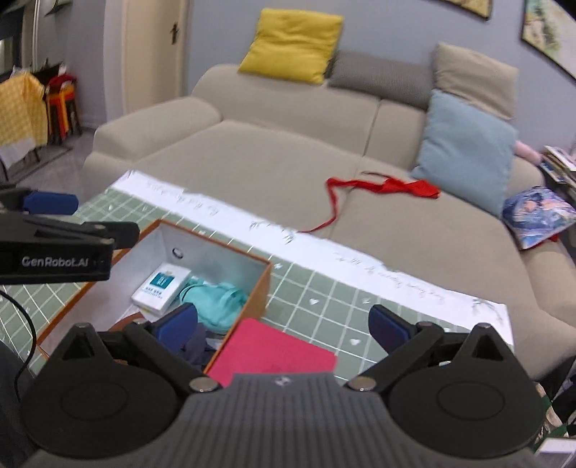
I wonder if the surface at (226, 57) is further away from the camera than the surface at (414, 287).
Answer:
yes
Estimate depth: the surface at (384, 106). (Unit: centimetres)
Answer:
about 100.5 cm
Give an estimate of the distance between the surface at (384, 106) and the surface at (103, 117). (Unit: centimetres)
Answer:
about 228.6 cm
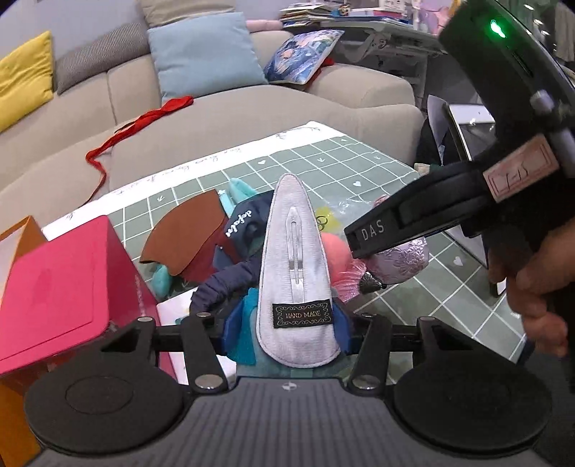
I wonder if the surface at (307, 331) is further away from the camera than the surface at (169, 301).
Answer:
no
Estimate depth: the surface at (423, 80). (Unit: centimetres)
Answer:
about 157.2 cm
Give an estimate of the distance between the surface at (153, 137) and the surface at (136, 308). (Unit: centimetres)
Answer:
about 58.8 cm
